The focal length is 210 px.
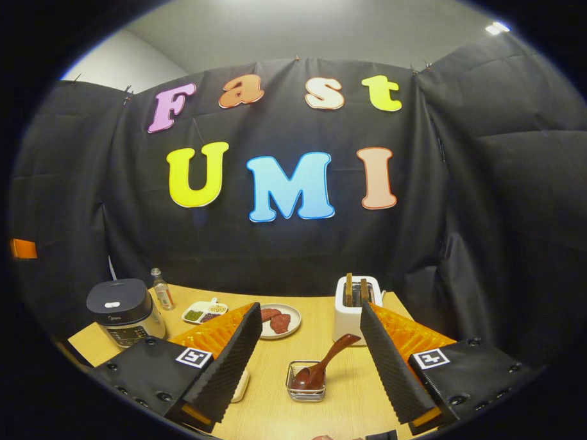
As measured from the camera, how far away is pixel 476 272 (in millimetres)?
600

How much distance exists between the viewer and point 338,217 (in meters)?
0.87

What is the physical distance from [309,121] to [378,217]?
59.5cm

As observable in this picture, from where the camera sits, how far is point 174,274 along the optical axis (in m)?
0.90

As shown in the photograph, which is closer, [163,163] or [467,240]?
[467,240]

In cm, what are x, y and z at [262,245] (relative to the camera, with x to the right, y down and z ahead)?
(-13.8, 12.8, 88.0)

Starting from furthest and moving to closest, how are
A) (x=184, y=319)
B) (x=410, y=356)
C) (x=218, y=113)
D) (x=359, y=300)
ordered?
(x=218, y=113), (x=184, y=319), (x=359, y=300), (x=410, y=356)

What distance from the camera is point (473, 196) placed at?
639mm

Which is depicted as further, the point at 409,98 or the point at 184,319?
the point at 409,98

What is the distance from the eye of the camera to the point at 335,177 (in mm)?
856

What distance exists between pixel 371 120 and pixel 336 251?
0.74 metres

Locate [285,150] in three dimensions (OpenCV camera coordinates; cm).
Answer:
(-3.8, -34.1, 84.1)

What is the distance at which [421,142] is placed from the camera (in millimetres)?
849

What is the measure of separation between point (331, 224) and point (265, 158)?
431 millimetres

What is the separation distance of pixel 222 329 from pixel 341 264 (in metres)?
0.85

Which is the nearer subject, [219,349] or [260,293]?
[219,349]

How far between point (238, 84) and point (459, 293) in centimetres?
159.2

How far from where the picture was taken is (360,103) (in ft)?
2.72

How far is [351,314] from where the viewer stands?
44.5cm

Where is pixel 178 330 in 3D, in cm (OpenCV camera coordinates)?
(-41.6, 43.1, 53.4)

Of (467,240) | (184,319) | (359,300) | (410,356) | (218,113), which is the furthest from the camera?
(218,113)

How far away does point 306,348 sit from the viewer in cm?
47.2

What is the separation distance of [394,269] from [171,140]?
4.561 feet
